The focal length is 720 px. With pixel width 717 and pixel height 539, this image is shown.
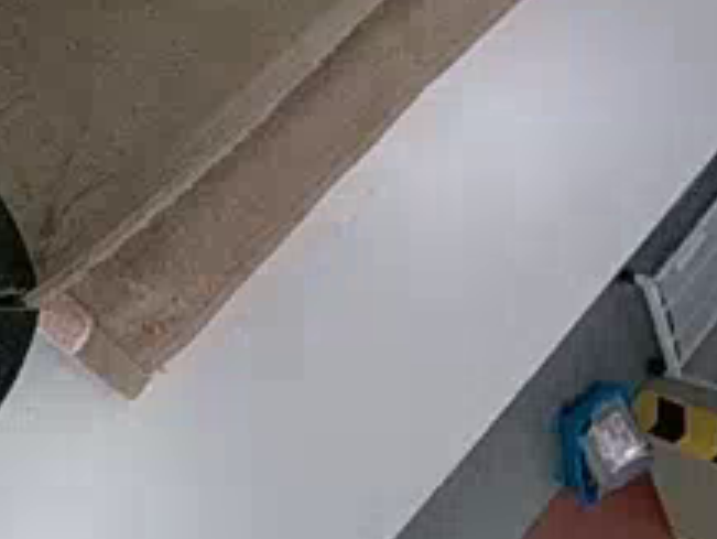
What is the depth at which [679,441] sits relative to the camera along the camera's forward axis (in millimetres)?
2134

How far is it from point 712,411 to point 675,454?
0.176 meters

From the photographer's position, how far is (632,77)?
480mm

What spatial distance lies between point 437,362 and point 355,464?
77 mm

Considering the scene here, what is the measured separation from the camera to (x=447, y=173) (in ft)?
1.317

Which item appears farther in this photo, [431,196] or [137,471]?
[431,196]

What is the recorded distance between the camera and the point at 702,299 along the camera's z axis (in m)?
2.199

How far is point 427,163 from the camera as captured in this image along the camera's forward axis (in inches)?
15.40

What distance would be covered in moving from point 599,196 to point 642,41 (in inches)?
3.90

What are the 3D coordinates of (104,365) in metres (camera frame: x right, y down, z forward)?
(-0.109, 0.041, 0.294)

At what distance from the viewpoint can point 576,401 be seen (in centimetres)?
207.3

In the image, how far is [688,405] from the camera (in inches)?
84.55

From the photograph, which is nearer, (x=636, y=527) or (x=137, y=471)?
(x=137, y=471)

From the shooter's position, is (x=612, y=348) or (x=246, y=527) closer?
(x=246, y=527)

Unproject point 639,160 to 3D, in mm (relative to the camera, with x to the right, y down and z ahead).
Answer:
(184, -72, 503)

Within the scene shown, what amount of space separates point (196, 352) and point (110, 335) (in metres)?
0.047

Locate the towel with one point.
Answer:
(140, 84)

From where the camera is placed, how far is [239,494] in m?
0.362
